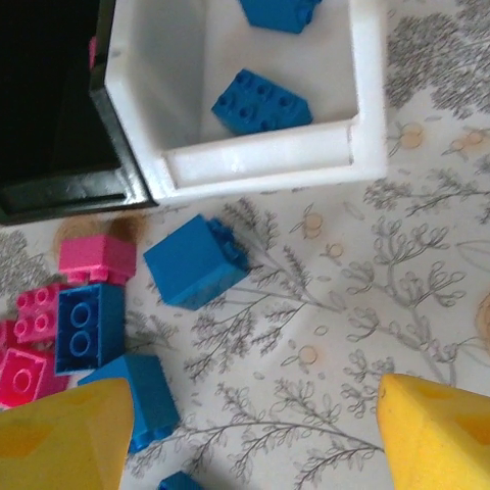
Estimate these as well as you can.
Prompt: Moving the center of a region of interest from the larger blue lego located at (289,15) over to the blue brick located at (91,310), is the horizontal move to the left or right?
Response: Left.

Prompt: If the arm reached for the image centre instead of the blue brick located at (91,310), which way would it need to shift to reach the blue brick located at (91,310), left or right?
Response: Left.

Prompt: With x increasing toward the image's left edge, which of the larger blue lego located at (289,15) or the pink brick located at (100,257) has the larger x?
Response: The pink brick.

Prompt: If one arm comes in from the left edge of the photo and another from the right, which arm is nearer to the pink brick located at (100,257), right or left?
Response: Left.

